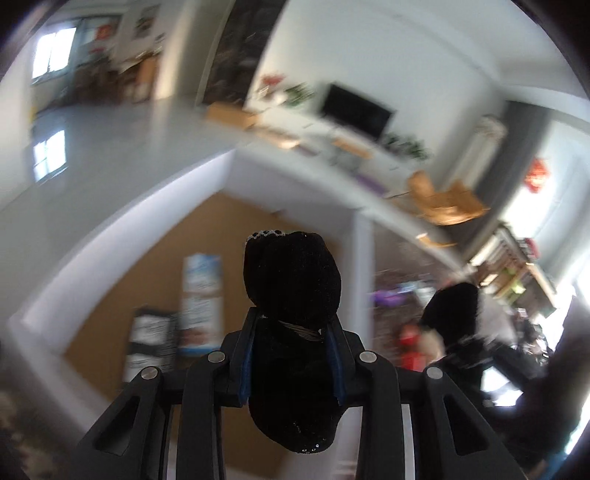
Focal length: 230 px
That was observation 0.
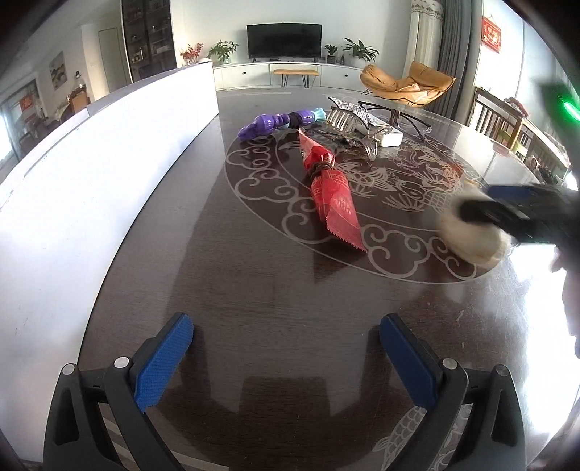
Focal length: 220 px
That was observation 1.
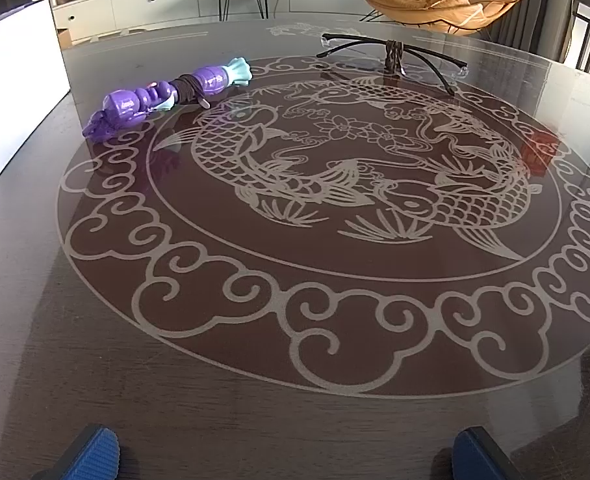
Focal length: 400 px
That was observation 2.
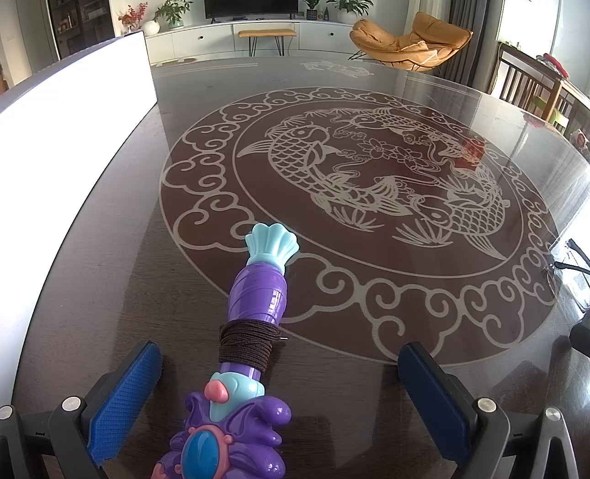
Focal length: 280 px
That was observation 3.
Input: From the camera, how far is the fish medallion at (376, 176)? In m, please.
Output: 0.20 m.
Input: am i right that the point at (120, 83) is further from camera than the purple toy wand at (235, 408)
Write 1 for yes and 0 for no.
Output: 1
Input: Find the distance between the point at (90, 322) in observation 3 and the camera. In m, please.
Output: 0.12 m.
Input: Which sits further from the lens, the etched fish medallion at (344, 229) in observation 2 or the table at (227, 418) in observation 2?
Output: The etched fish medallion.
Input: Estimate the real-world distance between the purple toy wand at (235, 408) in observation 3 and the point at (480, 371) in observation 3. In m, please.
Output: 0.12 m.
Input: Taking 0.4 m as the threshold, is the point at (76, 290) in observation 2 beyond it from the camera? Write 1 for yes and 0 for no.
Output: 0
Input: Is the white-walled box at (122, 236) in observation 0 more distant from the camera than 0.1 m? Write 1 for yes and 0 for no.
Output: 1
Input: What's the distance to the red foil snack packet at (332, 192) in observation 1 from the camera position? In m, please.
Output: 0.14 m.
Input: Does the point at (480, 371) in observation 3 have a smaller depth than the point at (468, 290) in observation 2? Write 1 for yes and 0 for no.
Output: 1
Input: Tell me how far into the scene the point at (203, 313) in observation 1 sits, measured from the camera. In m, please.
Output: 0.12 m.
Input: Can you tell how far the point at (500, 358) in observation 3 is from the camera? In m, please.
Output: 0.11 m.
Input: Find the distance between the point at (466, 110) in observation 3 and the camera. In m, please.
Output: 0.35 m.
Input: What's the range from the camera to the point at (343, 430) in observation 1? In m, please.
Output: 0.08 m.
